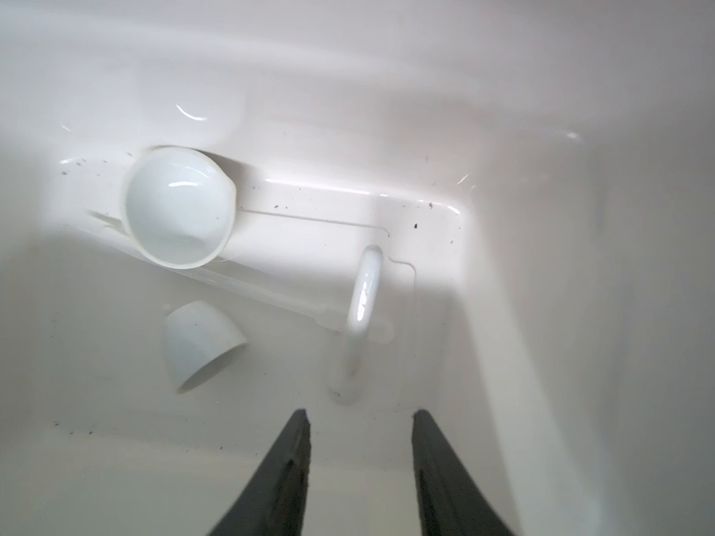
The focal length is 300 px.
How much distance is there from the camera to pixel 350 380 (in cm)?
21.4

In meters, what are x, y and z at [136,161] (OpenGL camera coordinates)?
(-0.144, 0.066, -0.197)

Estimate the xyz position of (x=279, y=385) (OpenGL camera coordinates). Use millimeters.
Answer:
(-55, -77, -214)

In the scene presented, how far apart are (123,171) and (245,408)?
17.0cm

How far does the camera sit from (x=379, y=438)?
21.8 cm

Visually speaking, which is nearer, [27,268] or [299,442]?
[299,442]

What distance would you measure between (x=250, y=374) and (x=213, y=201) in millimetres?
114

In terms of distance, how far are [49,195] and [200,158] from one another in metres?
0.105

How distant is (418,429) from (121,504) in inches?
10.03

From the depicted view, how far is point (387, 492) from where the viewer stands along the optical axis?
0.221 m

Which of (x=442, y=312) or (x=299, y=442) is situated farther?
(x=442, y=312)

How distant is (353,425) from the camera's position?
0.217 metres

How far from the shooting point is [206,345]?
20.8cm

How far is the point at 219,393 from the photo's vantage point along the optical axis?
0.214 meters

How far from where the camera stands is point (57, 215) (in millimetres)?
201

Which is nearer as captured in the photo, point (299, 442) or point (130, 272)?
point (299, 442)

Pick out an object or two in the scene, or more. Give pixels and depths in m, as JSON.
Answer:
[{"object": "white pestle", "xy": [362, 306], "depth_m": 0.208}, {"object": "upright white dish", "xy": [178, 214], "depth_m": 0.201}]

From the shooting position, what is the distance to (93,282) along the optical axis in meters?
0.206
